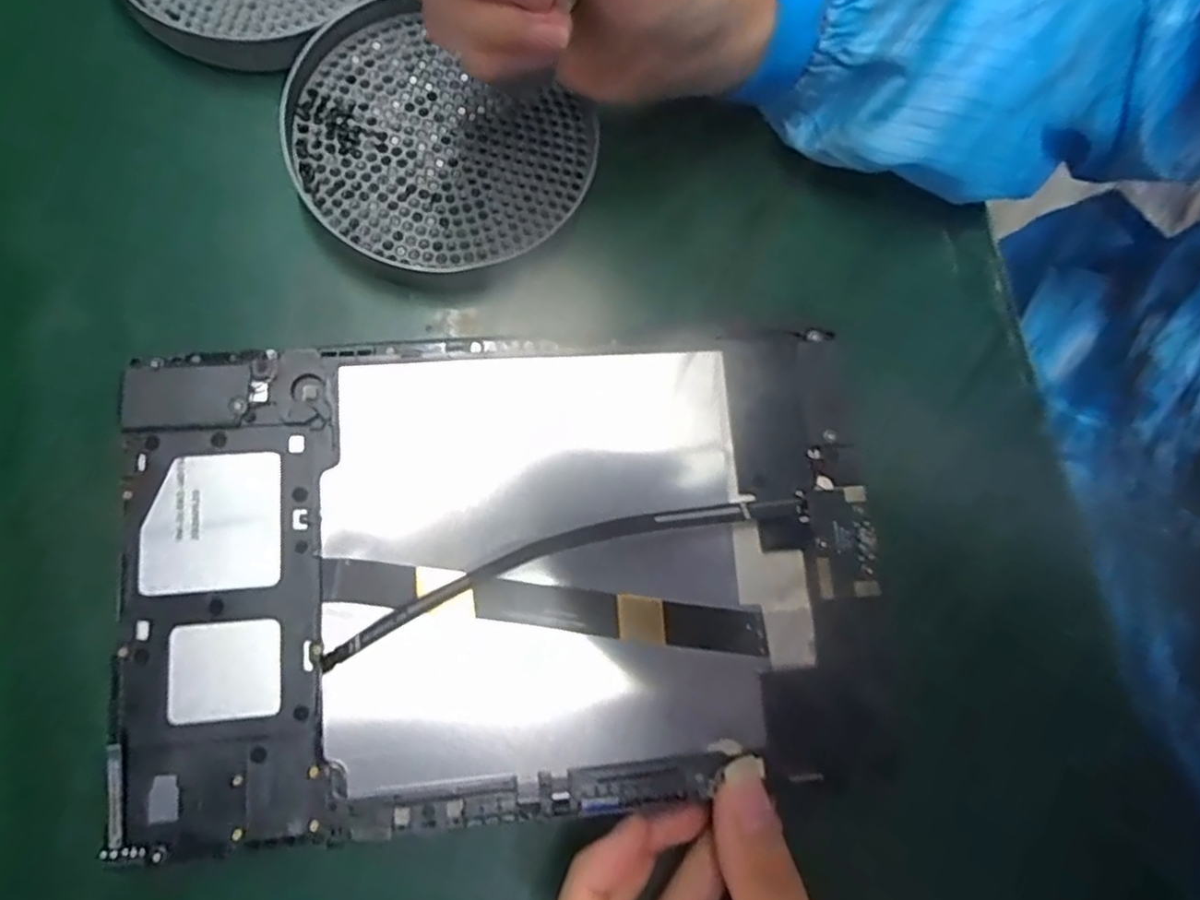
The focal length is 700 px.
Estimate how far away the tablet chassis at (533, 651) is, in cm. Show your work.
Edge pixels: (116, 632), (881, 587)
Physical size ≈ 24.4 cm
Size in the image = √((881 − 116)² + (632 − 587)²) = 766 px
Distance from the camera = focal length × physical size ÷ size in the image = 700 × 24.4 ÷ 766 = 22.3 cm
